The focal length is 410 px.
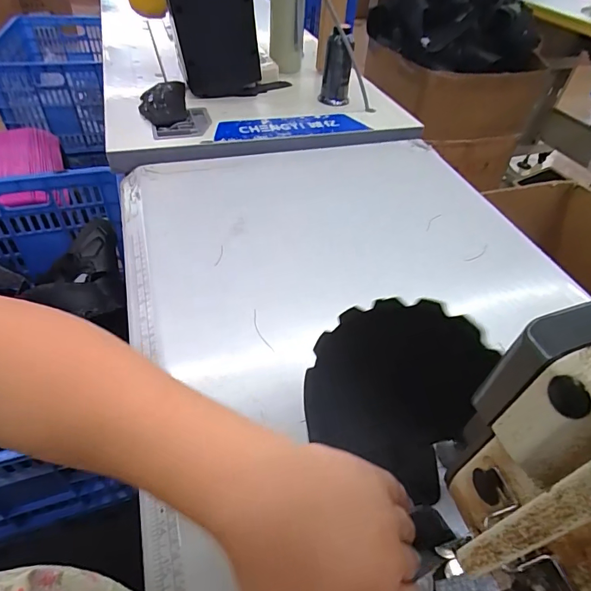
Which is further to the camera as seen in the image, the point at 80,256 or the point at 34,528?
the point at 80,256

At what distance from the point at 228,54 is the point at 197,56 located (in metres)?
0.06

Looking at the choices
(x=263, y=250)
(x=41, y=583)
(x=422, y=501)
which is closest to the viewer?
(x=422, y=501)

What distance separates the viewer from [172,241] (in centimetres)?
49.7

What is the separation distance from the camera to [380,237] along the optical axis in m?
0.56

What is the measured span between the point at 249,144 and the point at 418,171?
0.892 feet

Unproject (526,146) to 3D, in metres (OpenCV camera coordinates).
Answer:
(1.244, -0.803, 2.223)

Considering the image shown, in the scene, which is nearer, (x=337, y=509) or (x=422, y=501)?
(x=337, y=509)

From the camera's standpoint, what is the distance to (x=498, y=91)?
4.746 ft

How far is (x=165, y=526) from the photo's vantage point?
0.30m

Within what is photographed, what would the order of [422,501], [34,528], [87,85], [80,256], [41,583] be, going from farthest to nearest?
[87,85], [80,256], [34,528], [41,583], [422,501]

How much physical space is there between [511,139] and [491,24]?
1.403 feet

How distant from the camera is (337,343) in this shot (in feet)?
0.96

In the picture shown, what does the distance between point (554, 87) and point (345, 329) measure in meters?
2.41

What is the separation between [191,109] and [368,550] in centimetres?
73.4

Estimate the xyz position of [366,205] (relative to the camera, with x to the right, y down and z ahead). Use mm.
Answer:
(100, -127, 581)

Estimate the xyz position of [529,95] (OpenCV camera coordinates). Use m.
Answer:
(0.827, -0.704, 1.457)

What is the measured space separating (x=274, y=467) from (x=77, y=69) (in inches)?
57.96

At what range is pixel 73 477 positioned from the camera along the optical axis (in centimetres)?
61.1

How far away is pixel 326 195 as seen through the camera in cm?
59.2

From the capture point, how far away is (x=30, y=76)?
49.29 inches

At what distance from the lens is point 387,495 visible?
9.02 inches

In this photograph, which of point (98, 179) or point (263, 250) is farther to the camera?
point (98, 179)
